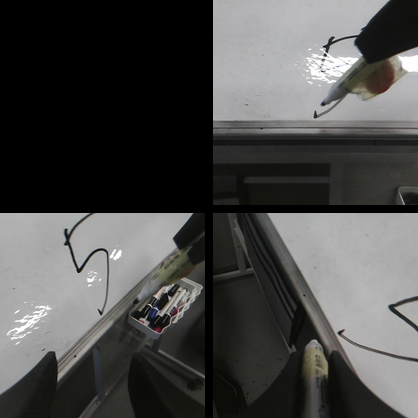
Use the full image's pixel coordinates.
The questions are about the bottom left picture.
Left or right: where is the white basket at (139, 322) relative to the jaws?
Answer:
right
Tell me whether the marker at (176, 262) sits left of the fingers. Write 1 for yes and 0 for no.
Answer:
0
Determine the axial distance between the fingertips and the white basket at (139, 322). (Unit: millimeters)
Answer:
321 millimeters
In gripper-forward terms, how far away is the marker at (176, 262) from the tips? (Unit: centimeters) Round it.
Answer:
11 centimeters
